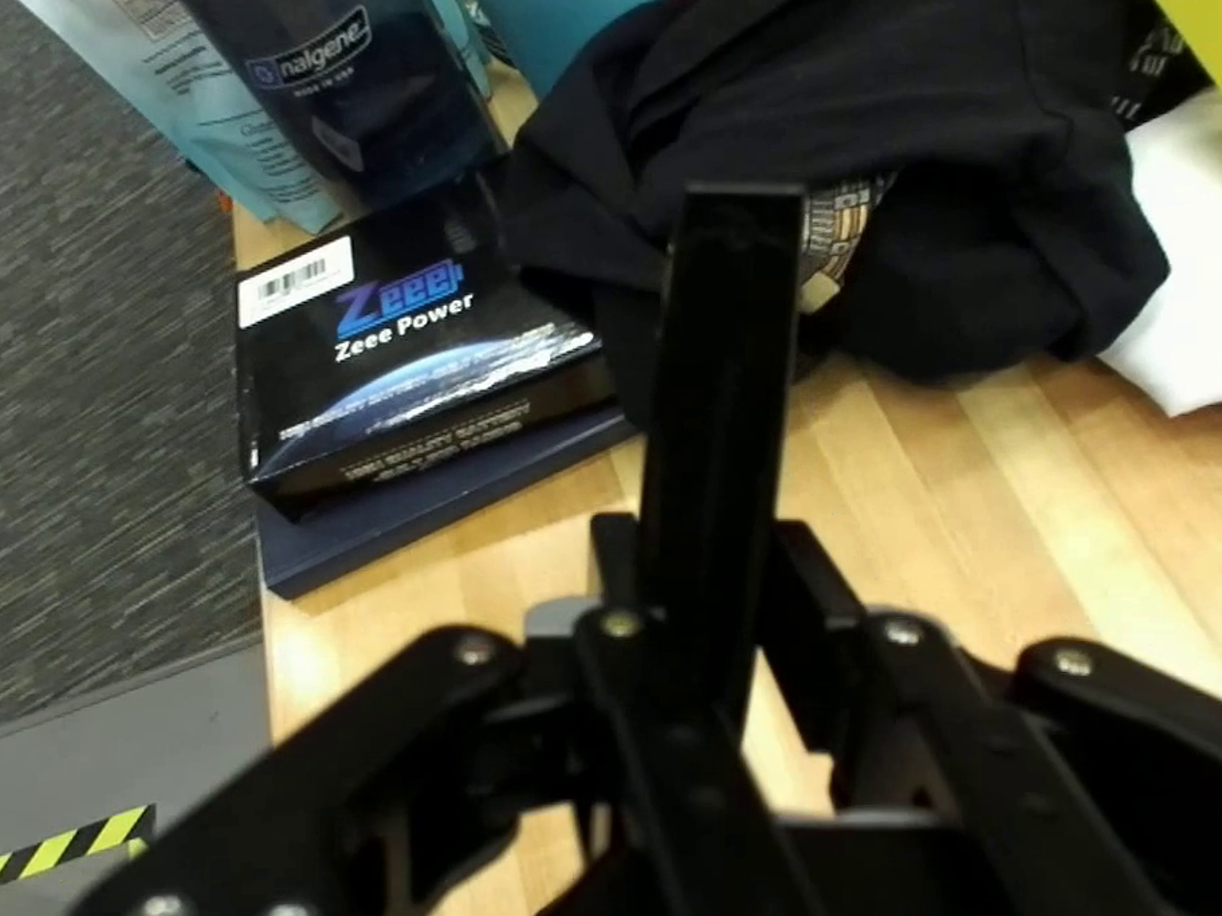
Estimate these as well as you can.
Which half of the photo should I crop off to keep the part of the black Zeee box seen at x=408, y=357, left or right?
right
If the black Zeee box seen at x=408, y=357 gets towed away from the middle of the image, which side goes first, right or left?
left
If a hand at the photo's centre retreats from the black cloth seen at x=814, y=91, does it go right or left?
left
